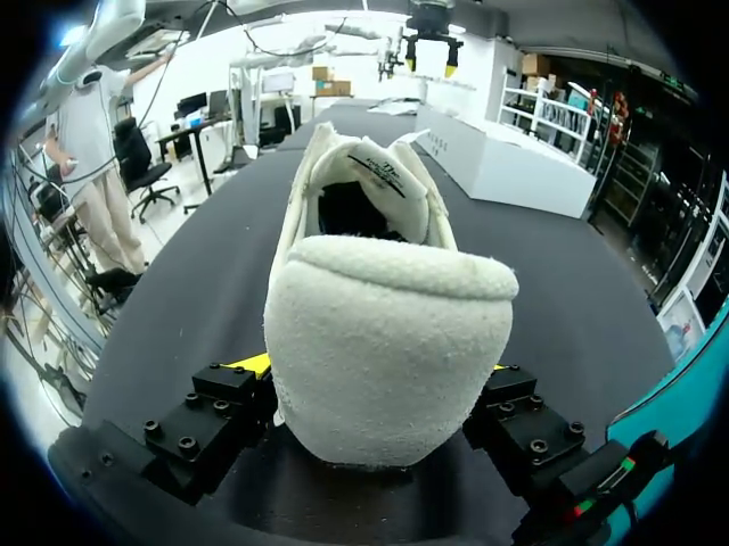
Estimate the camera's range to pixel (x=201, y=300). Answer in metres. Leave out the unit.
0.161
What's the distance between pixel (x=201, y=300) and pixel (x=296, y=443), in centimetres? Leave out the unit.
13.3
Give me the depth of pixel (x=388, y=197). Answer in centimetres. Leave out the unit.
10.4
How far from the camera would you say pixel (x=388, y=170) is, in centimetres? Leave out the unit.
9.4
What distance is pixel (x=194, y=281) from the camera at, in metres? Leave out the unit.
0.176
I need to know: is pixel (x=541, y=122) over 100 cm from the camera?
yes
